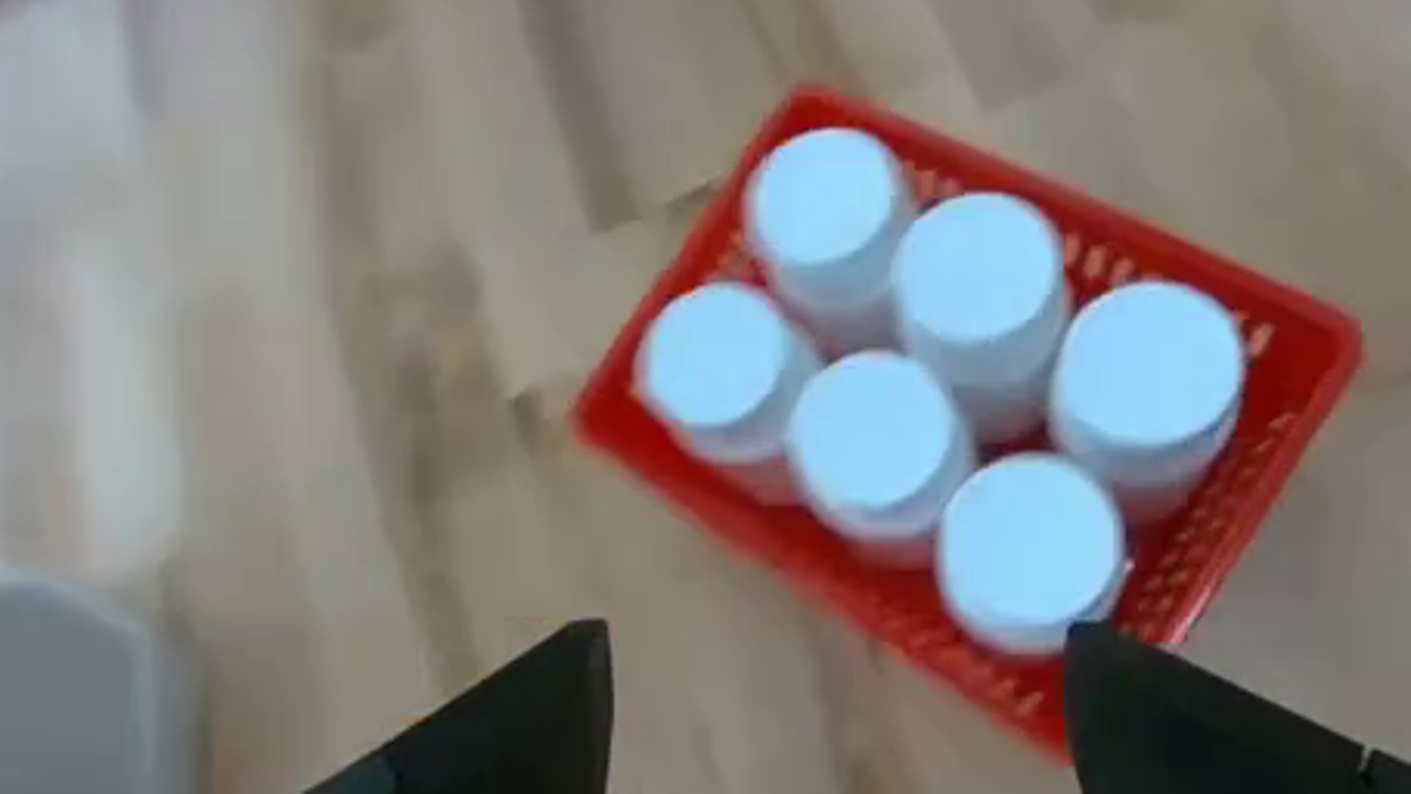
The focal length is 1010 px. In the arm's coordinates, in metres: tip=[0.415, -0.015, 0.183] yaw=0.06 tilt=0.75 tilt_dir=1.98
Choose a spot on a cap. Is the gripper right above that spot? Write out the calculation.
Cap: pixel (1034, 538)
Going straight down, the gripper lands at: (989, 779)
Offset right in the picture ≈ 0.019 m
Offset up in the picture ≈ 0.043 m
Picture right, in the arm's axes = (cos(yaw), sin(yaw)) = (cos(0.06), sin(0.06)) = (0.998, 0.060)
Picture up, in the arm's axes = (-sin(yaw), cos(yaw)) = (-0.060, 0.998)
Move = offset right × picture right + offset up × picture up = 0.019 × (0.998, 0.060) + 0.043 × (-0.060, 0.998) = (0.016, 0.044) m
Target = tip + move = (0.415, -0.015) + (0.016, 0.044) = (0.431, 0.029) m
Distance to move = √(0.016² + 0.044²) = 0.047 m
Lined up (within 0.02 m)? 0.047 ≥ 0.02, so no
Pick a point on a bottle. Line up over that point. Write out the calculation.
Bottle: pixel (978, 265)
Going straight down, the gripper lands at: (989, 779)
Offset right in the picture ≈ 0.013 m
Offset up in the picture ≈ 0.103 m
Picture right, in the arm's axes = (cos(yaw), sin(yaw)) = (cos(0.06), sin(0.06)) = (0.998, 0.060)
Picture up, in the arm's axes = (-sin(yaw), cos(yaw)) = (-0.060, 0.998)
Move = offset right × picture right + offset up × picture up = 0.013 × (0.998, 0.060) + 0.103 × (-0.060, 0.998) = (0.007, 0.104) m
Target = tip + move = (0.415, -0.015) + (0.007, 0.104) = (0.422, 0.089) m
Distance to move = √(0.007² + 0.104²) = 0.104 m
Lined up before moving (within 0.02 m)? 0.104 ≥ 0.02, so no
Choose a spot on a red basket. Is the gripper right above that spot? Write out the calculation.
Red basket: pixel (1304, 339)
Going straight down, the gripper lands at: (989, 779)
Offset right in the picture ≈ 0.080 m
Offset up in the picture ≈ 0.087 m
Picture right, in the arm's axes = (cos(yaw), sin(yaw)) = (cos(0.06), sin(0.06)) = (0.998, 0.060)
Picture up, in the arm's axes = (-sin(yaw), cos(yaw)) = (-0.060, 0.998)
Move = offset right × picture right + offset up × picture up = 0.080 × (0.998, 0.060) + 0.087 × (-0.060, 0.998) = (0.075, 0.092) m
Target = tip + move = (0.415, -0.015) + (0.075, 0.092) = (0.490, 0.077) m
Distance to move = √(0.075² + 0.092²) = 0.119 m
Lined up (within 0.02 m)? 0.119 ≥ 0.02, so no
